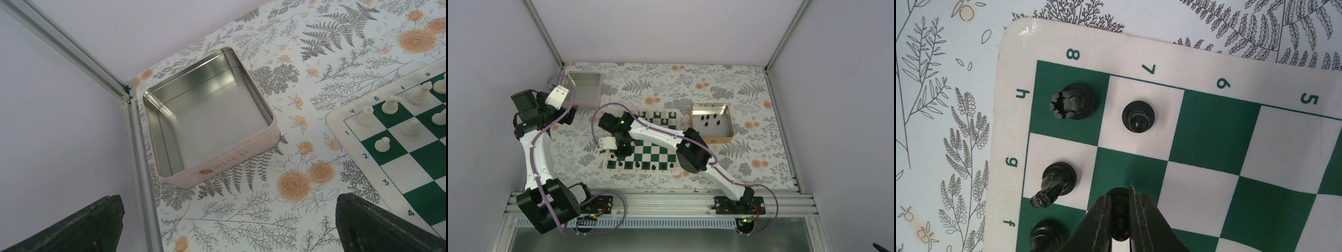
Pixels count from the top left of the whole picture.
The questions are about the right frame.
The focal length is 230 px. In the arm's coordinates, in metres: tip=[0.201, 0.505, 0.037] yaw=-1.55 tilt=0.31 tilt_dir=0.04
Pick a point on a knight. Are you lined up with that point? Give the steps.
Knight: pixel (1053, 181)
Going straight down, the gripper lands at: (1124, 208)
Error right in the image ≈ -0.033 m
Error up in the image ≈ 0.009 m
Image right, in the arm's axes = (cos(yaw), sin(yaw)) = (cos(-1.55), sin(-1.55)) = (0.021, -1.000)
Image up, in the arm's axes = (-sin(yaw), cos(yaw)) = (1.000, 0.021)
Move = error right · image right + error up · image up = -0.033 · (0.021, -1.000) + 0.009 · (1.000, 0.021) = (0.008, 0.033) m
Goal = tip + move = (0.201, 0.505) + (0.008, 0.033) = (0.209, 0.538) m
Length of the move = √(0.008² + 0.033²) = 0.034 m
Lined up (within 0.02 m)? 0.034 ≥ 0.02, so no
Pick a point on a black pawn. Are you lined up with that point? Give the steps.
Black pawn: pixel (1119, 202)
Going straight down, the gripper lands at: (1124, 208)
Error right in the image ≈ -0.002 m
Error up in the image ≈ 0.004 m
Image right, in the arm's axes = (cos(yaw), sin(yaw)) = (cos(-1.55), sin(-1.55)) = (0.021, -1.000)
Image up, in the arm's axes = (-sin(yaw), cos(yaw)) = (1.000, 0.021)
Move = error right · image right + error up · image up = -0.002 · (0.021, -1.000) + 0.004 · (1.000, 0.021) = (0.004, 0.002) m
Goal = tip + move = (0.201, 0.505) + (0.004, 0.002) = (0.205, 0.507) m
Length of the move = √(0.004² + 0.002²) = 0.004 m
Lined up (within 0.02 m)? 0.004 < 0.02, so yes
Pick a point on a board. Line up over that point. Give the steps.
Board: pixel (1212, 125)
Going straight down, the gripper lands at: (1124, 208)
Error right in the image ≈ 0.043 m
Error up in the image ≈ 0.032 m
Image right, in the arm's axes = (cos(yaw), sin(yaw)) = (cos(-1.55), sin(-1.55)) = (0.021, -1.000)
Image up, in the arm's axes = (-sin(yaw), cos(yaw)) = (1.000, 0.021)
Move = error right · image right + error up · image up = 0.043 · (0.021, -1.000) + 0.032 · (1.000, 0.021) = (0.033, -0.042) m
Goal = tip + move = (0.201, 0.505) + (0.033, -0.042) = (0.234, 0.463) m
Length of the move = √(0.033² + (-0.042)²) = 0.053 m
Lined up already (within 0.02 m)? 0.053 ≥ 0.02, so no
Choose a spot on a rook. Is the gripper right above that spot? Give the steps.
Rook: pixel (1074, 101)
Going straight down, the gripper lands at: (1124, 208)
Error right in the image ≈ -0.020 m
Error up in the image ≈ 0.045 m
Image right, in the arm's axes = (cos(yaw), sin(yaw)) = (cos(-1.55), sin(-1.55)) = (0.021, -1.000)
Image up, in the arm's axes = (-sin(yaw), cos(yaw)) = (1.000, 0.021)
Move = error right · image right + error up · image up = -0.020 · (0.021, -1.000) + 0.045 · (1.000, 0.021) = (0.045, 0.021) m
Goal = tip + move = (0.201, 0.505) + (0.045, 0.021) = (0.246, 0.526) m
Length of the move = √(0.045² + 0.021²) = 0.050 m
Lined up (within 0.02 m)? 0.050 ≥ 0.02, so no
